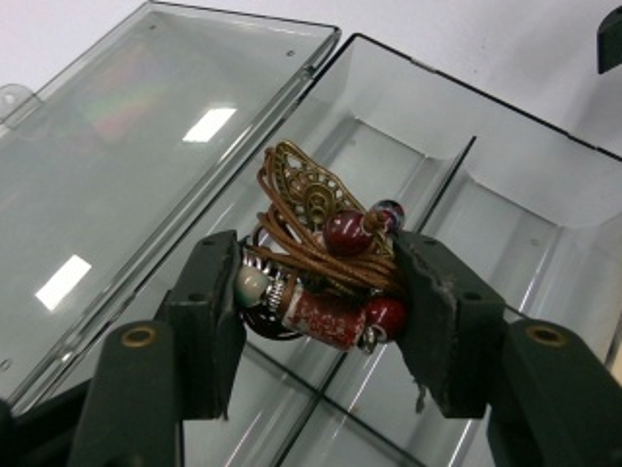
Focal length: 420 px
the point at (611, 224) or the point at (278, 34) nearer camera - the point at (611, 224)
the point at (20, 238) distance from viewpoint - 0.171 m
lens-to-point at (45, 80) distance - 0.208 m
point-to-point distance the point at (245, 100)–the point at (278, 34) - 0.052 m
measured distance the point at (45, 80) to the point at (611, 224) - 0.267 m
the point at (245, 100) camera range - 0.210 m
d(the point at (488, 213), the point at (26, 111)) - 0.227 m
